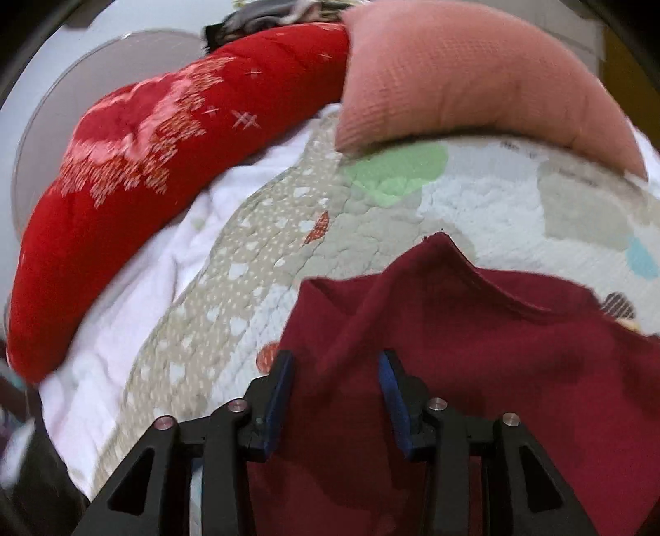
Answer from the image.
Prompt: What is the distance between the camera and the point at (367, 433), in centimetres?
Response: ~10.2 centimetres

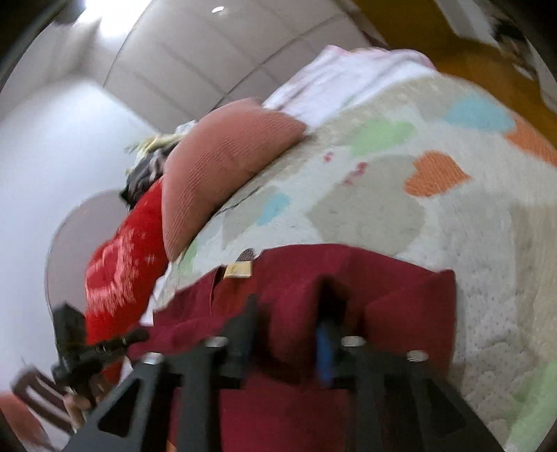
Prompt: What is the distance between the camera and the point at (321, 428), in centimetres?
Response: ~9.5 centimetres

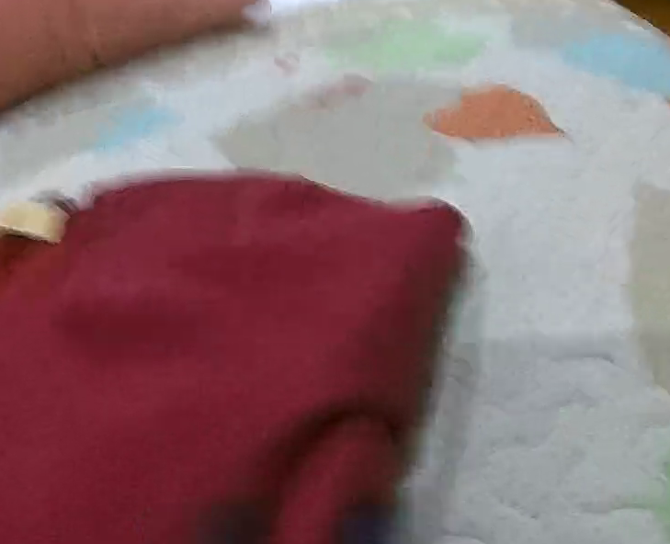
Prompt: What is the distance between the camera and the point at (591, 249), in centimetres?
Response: ~18.3 centimetres

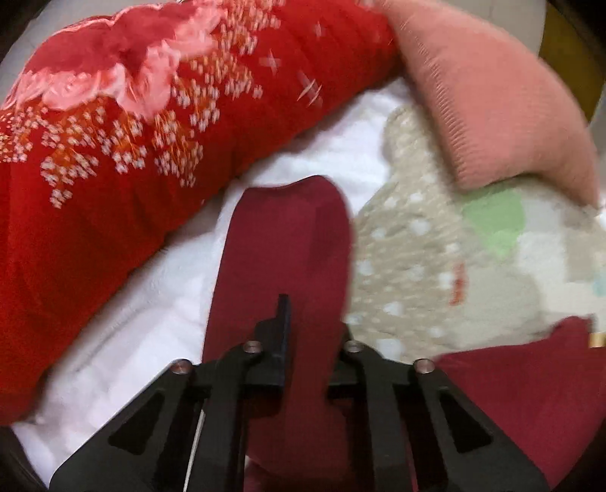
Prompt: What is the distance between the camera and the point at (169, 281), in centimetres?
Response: ~14.9 centimetres

